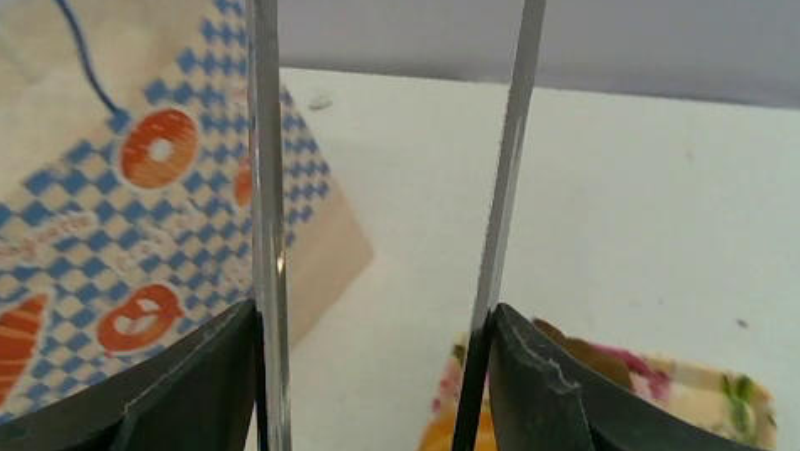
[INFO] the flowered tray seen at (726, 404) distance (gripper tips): 36 centimeters
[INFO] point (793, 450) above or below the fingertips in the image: below
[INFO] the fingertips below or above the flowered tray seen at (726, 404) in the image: above
